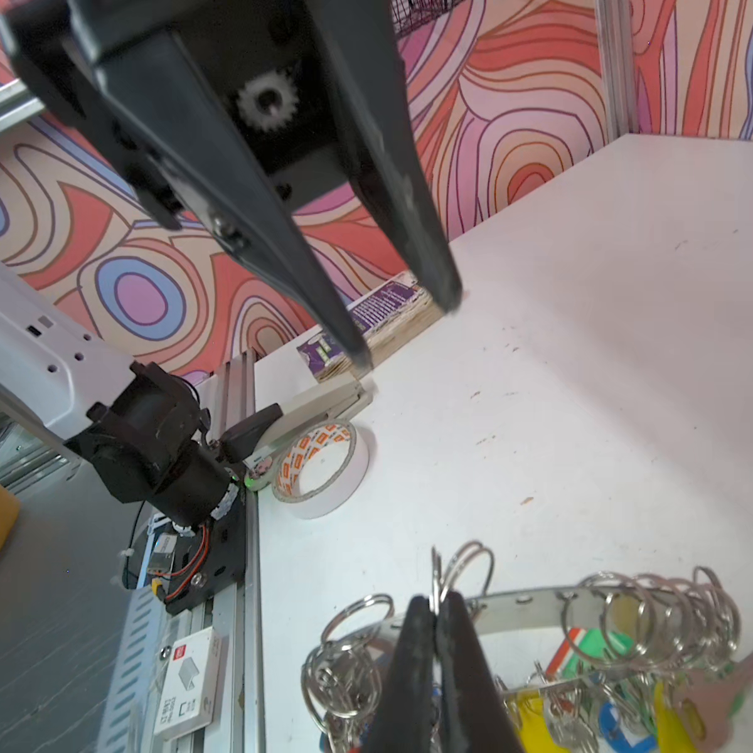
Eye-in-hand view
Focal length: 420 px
### need to line the fingers up with the beige tape roll, which way, left or right? Answer in a sentence.
The lateral correction needed for the beige tape roll is to the left.

### How far does the arm still need to advance before the fingertips are even with the beige tape roll in millimeters? Answer in a sentence.
Moving straight along its axis, the tool tip reaches the level of the beige tape roll after 260 mm.

